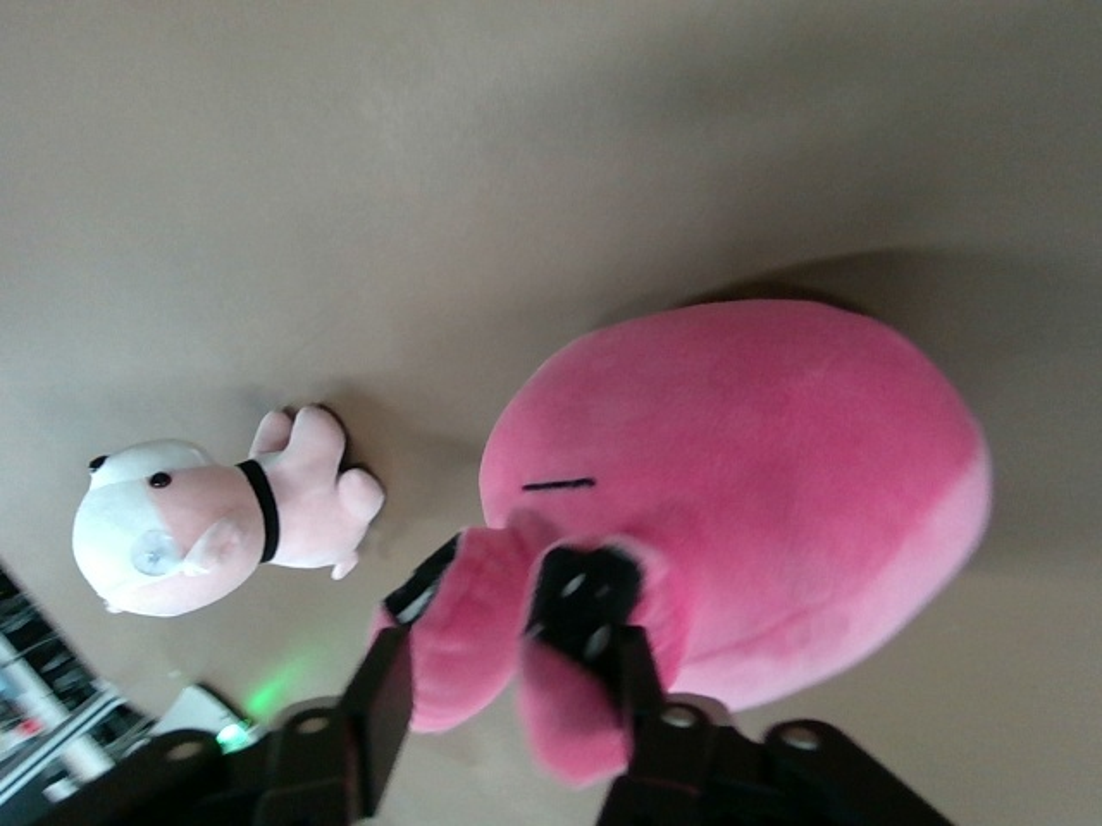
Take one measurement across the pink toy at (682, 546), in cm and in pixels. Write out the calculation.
Real size ~ 14.4 cm
Edges: (589, 336), (753, 704)
Size in pixels = sqrt((753 - 589)**2 + (704 - 336)**2) = 403 px
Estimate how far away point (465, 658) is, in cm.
17.7
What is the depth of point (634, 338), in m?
0.251
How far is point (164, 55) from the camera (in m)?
0.387
